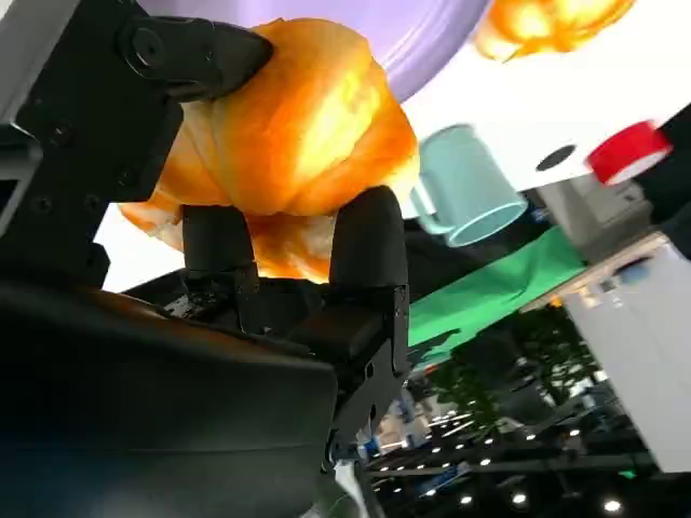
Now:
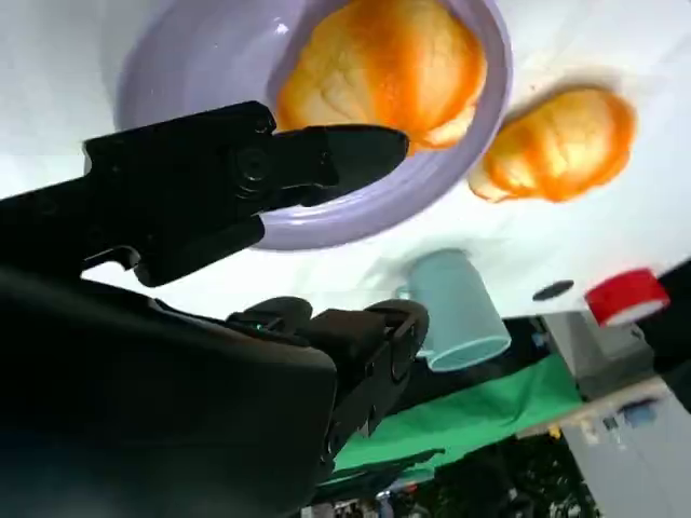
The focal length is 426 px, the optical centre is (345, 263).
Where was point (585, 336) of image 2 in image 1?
[580, 204]
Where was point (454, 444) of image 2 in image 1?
[467, 323]
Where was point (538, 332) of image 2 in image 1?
[537, 208]
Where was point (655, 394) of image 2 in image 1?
[649, 252]
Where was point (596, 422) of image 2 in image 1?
[594, 287]
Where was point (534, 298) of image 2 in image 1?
[538, 168]
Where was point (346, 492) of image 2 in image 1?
hidden
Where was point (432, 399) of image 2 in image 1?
[444, 285]
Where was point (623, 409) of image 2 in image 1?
[618, 272]
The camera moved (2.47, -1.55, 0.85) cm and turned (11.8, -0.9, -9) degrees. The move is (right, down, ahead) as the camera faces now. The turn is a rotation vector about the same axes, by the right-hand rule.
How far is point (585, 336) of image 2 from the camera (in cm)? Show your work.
Match in image 1: (580, 204)
Lens distortion: small
With the camera's turn undone = (580, 204) rotated by (-11.8, 0.9, 9) degrees = (589, 330)
Disparity in y = 330 - 336 = -6 px, too small to triangulate
Depth by eye ≈ 190.2 cm
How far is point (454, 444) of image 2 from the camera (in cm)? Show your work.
Match in image 1: (467, 323)
Lens distortion: small
With the camera's turn undone = (467, 323) rotated by (-11.8, 0.9, 9) degrees = (463, 437)
Disparity in x = 463 - 454 = 9 px, too small to triangulate
Depth by eye ≈ 101.4 cm
